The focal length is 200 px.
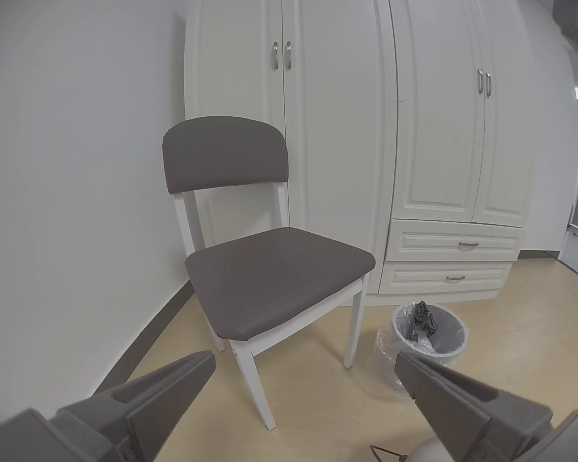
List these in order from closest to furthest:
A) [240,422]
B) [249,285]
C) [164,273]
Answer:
[249,285], [240,422], [164,273]

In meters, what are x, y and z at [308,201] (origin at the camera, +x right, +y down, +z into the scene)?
(0.072, -0.112, 0.760)

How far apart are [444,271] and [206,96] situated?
1.249 metres

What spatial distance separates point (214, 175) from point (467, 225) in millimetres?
976

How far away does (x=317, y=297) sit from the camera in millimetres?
328

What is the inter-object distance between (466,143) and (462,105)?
0.494 feet

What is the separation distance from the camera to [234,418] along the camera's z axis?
1.405 feet

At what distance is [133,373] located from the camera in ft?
1.779

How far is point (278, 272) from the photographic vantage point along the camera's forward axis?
0.398 meters

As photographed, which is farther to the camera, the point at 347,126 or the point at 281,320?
the point at 347,126

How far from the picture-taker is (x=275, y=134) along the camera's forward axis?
0.639 m

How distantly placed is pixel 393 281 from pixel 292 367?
57.5 centimetres

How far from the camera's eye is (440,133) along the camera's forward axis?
1.957 ft

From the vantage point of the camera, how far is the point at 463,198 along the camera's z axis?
2.143ft

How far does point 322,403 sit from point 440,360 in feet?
1.211

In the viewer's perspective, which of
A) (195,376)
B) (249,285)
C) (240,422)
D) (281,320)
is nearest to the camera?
(195,376)

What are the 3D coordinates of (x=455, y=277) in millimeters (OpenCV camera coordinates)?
(804, 203, 759)

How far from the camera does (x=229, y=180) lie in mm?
572

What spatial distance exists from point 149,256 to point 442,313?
114.9 centimetres

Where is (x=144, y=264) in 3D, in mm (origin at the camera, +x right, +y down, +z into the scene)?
(-621, 128, 745)

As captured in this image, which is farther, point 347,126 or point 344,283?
point 347,126

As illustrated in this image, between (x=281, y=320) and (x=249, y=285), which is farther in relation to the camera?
(x=249, y=285)

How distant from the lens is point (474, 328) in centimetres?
62.1
